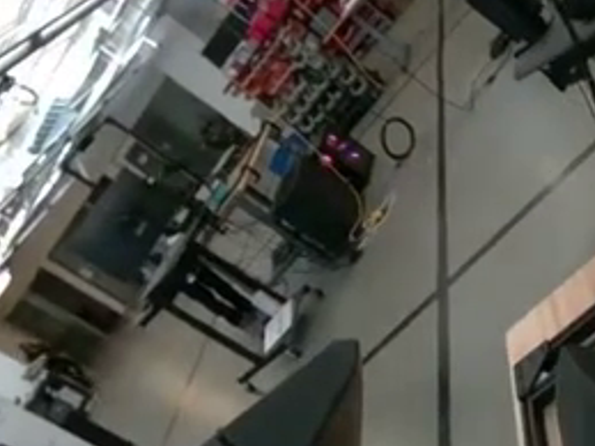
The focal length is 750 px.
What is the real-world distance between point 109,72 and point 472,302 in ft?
10.46

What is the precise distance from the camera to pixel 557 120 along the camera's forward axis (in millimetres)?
3398

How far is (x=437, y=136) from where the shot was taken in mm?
4763

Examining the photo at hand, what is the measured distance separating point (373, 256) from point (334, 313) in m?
0.42

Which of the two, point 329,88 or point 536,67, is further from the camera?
point 329,88

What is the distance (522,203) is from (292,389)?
329.0 cm

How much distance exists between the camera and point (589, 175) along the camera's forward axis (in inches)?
112.01

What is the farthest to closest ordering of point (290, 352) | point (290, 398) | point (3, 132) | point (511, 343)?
1. point (3, 132)
2. point (290, 352)
3. point (511, 343)
4. point (290, 398)

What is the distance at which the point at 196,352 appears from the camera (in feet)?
18.74

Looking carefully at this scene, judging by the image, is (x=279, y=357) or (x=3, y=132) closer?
(x=279, y=357)

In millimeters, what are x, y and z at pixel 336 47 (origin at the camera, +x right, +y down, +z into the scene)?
(297, -1262, 5402)

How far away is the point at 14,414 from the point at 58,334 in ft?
2.13

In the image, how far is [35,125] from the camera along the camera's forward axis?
16.971 feet

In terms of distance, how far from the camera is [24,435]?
5.57m

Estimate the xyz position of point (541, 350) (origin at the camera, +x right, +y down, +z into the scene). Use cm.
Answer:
(30.5, 16.0, 89.8)

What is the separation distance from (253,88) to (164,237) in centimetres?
140.6

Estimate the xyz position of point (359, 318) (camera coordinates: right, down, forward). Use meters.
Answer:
(0.353, 0.530, 4.105)

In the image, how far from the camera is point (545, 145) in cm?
334.5

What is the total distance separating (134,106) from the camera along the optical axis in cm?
526.6

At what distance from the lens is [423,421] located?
9.365 ft

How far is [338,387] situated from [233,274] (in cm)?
494.9

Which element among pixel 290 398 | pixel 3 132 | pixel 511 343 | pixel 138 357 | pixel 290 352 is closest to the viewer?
pixel 290 398
